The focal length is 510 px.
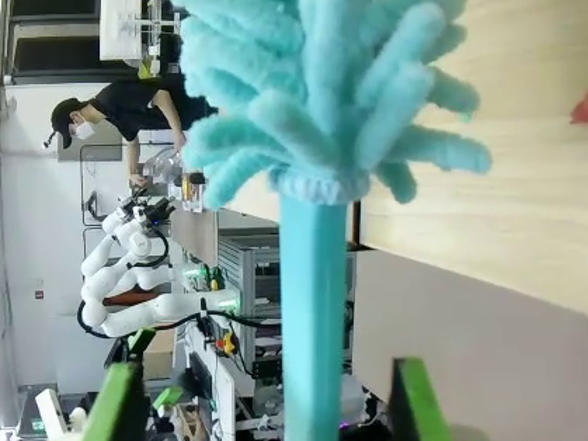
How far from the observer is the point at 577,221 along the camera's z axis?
0.658ft

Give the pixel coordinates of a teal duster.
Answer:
[323,76]

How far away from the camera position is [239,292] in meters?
2.33

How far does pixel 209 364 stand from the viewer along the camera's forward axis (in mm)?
2686

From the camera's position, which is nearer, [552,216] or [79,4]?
[552,216]

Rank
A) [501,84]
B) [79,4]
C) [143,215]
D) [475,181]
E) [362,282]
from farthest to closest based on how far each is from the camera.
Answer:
[79,4] > [143,215] > [362,282] > [475,181] > [501,84]

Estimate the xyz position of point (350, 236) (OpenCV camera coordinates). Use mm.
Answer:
(42, 12, 379)

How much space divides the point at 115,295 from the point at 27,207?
407.0 cm

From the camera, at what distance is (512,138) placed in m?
0.23

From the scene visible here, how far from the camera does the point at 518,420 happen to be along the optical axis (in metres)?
0.63

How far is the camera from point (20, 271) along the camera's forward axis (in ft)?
18.46

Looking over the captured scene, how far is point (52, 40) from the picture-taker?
5429 millimetres

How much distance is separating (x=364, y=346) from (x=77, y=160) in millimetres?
5535

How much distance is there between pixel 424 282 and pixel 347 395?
1949 mm

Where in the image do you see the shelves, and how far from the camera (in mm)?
(563, 176), 207 mm

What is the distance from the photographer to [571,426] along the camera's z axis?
21.36 inches

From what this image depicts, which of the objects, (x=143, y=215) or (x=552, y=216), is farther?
(x=143, y=215)

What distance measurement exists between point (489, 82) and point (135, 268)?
89.66 inches

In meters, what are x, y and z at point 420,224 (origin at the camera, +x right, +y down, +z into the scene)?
(0.079, 0.002, 0.311)
